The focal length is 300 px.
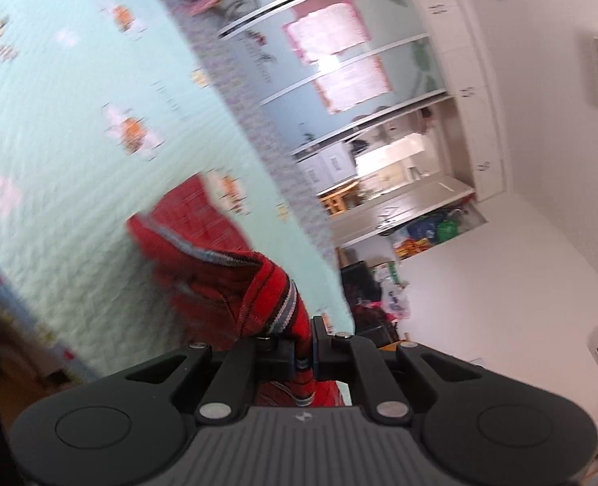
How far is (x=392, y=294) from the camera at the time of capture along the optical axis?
7.845 feet

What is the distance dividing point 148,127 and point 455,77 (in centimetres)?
259.5

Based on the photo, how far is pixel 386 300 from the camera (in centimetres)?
233.9

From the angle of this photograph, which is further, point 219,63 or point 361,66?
point 361,66

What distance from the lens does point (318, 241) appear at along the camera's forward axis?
146.0 centimetres

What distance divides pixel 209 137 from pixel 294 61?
180.9 cm

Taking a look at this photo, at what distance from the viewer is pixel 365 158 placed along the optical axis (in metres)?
2.99

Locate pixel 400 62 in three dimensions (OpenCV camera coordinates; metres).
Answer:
(0.842, -1.517, 2.099)

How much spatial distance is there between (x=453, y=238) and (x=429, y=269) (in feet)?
1.48

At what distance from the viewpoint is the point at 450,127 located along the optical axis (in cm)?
255.7

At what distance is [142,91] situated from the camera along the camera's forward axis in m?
0.52

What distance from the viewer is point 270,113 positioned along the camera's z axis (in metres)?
2.37

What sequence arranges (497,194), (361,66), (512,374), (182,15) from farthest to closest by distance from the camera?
(497,194) → (361,66) → (512,374) → (182,15)

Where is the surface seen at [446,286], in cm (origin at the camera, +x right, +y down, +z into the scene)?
(127.2, 36.7, 235.8)

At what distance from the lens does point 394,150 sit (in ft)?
9.97

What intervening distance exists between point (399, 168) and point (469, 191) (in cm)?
88.4

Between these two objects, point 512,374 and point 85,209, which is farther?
point 512,374

